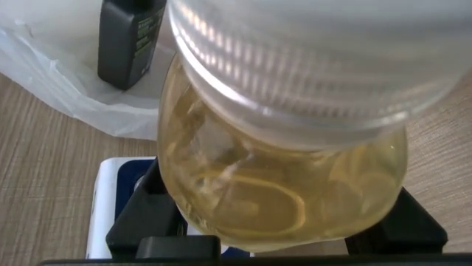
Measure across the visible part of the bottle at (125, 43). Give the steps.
Physical size ~ 5.9 cm
Edges: (99, 42), (155, 45)
Size in the image = sqrt((155 - 99)**2 + (45 - 42)**2) = 56 px
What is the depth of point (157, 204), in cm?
8.1
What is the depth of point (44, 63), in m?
0.187
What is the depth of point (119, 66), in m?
0.258
